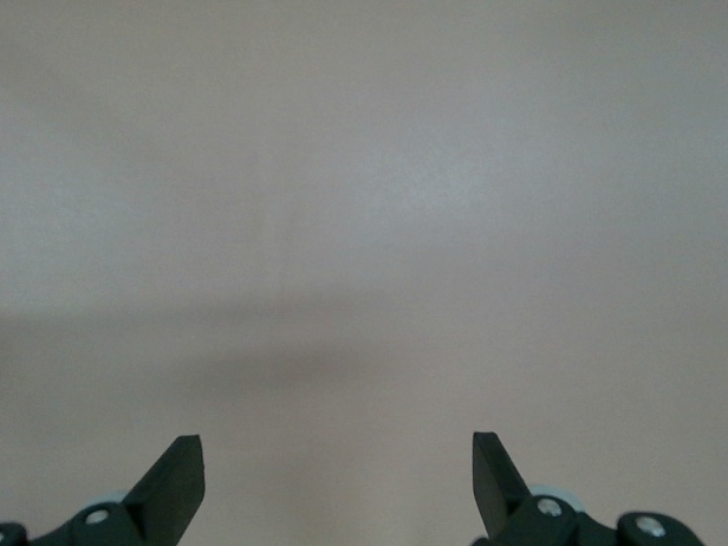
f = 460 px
<question>From this vantage point, how far off is point (x=375, y=426)?
a: 1435 mm
b: 667 mm
c: 310 mm
d: 3090 mm</question>
<answer>b: 667 mm</answer>
<question>How far does point (x=89, y=60) lie from the point of view of this shot?
a: 1815 mm
b: 630 mm
c: 371 mm
d: 1070 mm</question>
<answer>b: 630 mm</answer>
<question>I'm checking: point (x=467, y=197) further than 400 mm from the camera?
a: Yes
b: No</question>
<answer>a: Yes</answer>
<question>What's the range from the camera to point (x=487, y=236)?
a: 321 mm
b: 454 mm
c: 644 mm</question>
<answer>c: 644 mm</answer>
